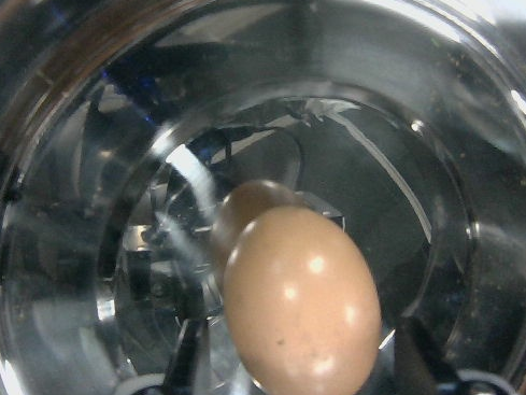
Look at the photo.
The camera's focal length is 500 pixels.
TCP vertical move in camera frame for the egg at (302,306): Up.
